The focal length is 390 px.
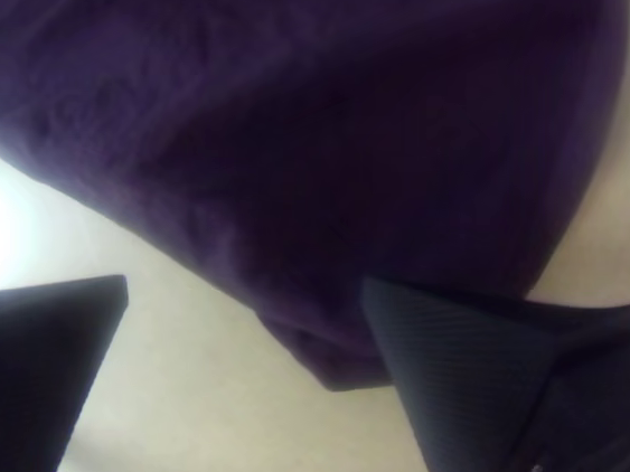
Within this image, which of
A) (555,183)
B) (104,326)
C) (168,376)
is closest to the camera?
(104,326)

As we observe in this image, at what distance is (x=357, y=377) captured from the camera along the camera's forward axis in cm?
13.6

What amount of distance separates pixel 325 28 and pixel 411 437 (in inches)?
6.53

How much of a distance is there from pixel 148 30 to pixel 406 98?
0.333ft

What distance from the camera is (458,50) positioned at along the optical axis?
110mm

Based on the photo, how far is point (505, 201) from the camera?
11.2 centimetres

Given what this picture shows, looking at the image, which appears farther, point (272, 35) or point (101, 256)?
point (101, 256)

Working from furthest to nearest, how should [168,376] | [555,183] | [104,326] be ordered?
[168,376] → [555,183] → [104,326]

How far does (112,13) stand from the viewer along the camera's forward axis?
127 mm

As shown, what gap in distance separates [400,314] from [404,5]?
0.316 ft

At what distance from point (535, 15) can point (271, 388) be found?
0.600 ft

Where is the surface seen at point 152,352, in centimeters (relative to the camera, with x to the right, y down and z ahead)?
(-8.0, 6.2, 17.9)

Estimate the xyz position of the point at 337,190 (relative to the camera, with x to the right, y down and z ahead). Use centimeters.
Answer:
(0.7, -1.4, 12.0)

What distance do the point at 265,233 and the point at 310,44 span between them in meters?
0.063

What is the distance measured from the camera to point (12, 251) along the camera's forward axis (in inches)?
8.07

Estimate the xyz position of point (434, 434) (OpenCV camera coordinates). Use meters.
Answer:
(0.030, 0.047, 0.079)

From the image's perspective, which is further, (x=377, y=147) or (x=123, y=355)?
(x=123, y=355)

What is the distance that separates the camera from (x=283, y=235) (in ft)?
0.399

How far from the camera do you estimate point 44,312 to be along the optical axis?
2.43 inches

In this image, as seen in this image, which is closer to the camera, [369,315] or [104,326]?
[104,326]

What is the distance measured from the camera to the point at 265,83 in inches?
4.59

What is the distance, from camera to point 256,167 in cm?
12.1

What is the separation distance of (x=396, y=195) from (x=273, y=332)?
0.065 meters
